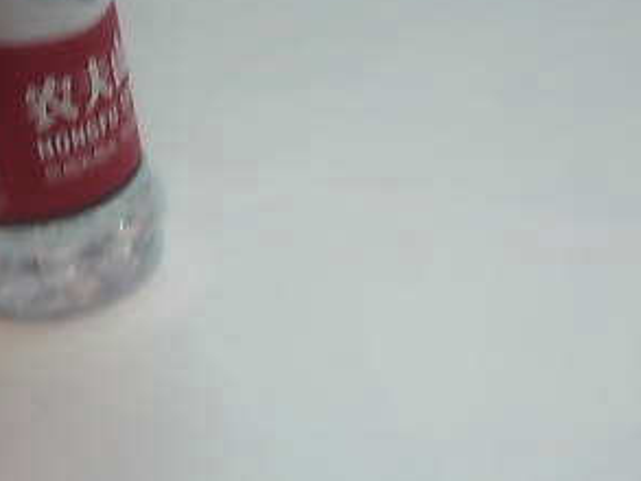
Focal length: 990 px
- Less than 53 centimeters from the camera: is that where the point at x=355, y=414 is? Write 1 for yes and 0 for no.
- 1
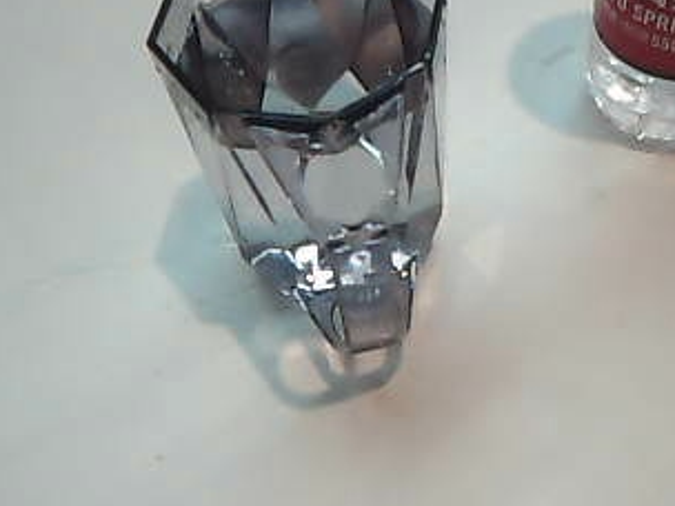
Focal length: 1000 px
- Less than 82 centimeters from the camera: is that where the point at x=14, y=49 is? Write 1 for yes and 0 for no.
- 1
